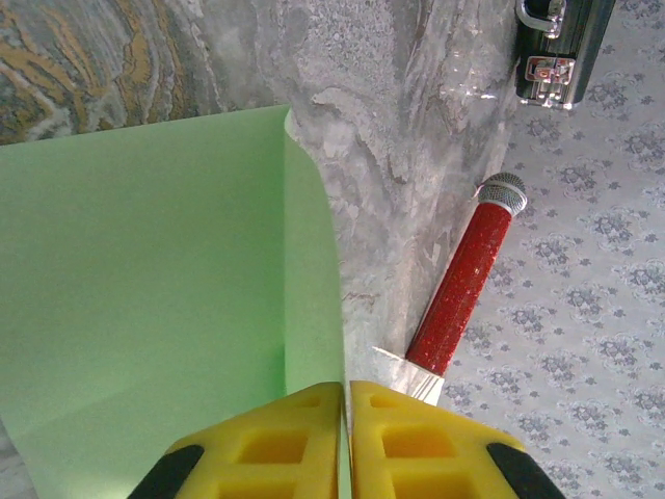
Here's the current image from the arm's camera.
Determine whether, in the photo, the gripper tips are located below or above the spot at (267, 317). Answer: In the photo, the gripper tips are below the spot at (267, 317).
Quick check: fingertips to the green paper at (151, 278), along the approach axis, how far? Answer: Close to 0.024 metres.
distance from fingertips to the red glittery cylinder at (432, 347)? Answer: The fingertips are 0.318 metres from the red glittery cylinder.
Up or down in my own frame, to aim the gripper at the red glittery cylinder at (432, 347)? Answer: To aim directly at the red glittery cylinder at (432, 347), the end effector must shift, in its own frame, down.
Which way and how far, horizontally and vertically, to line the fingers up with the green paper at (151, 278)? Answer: Shift it 0.051 metres left and 0.019 metres up.
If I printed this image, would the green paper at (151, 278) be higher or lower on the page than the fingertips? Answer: The green paper at (151, 278) is higher in the image.
